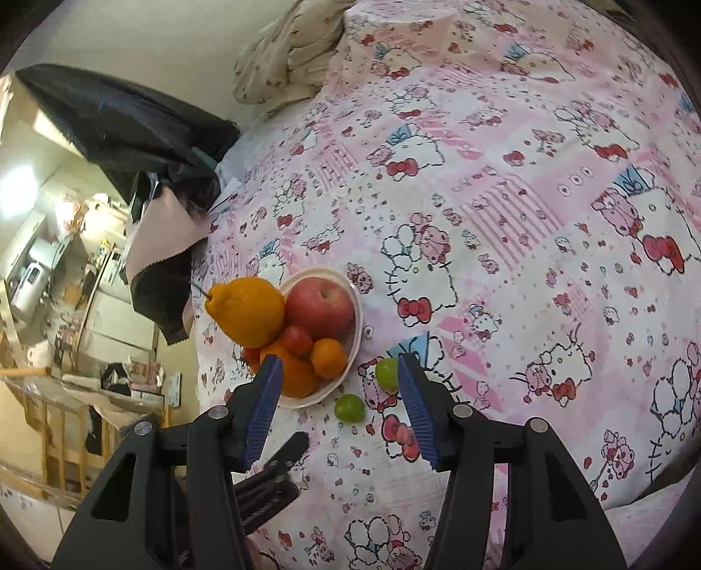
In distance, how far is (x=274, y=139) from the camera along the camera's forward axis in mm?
845

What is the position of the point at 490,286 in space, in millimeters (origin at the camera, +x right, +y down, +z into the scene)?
(150, -5, 240)

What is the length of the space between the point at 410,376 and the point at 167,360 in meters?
2.444

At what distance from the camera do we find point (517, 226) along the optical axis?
233 mm

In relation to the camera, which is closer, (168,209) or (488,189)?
(488,189)

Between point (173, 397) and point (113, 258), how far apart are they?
184.2 centimetres

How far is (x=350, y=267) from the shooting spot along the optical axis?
37.3 cm

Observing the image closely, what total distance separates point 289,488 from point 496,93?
1.867ft

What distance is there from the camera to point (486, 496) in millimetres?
43

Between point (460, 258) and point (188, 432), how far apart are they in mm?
286

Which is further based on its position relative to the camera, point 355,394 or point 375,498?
point 355,394

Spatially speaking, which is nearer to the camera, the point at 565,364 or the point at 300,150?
the point at 565,364

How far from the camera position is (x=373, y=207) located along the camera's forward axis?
15.33 inches

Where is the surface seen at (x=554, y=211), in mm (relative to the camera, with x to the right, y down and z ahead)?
(222, -83, 205)

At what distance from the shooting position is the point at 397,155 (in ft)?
1.269

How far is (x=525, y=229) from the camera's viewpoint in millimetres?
224

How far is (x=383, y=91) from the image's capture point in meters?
0.497
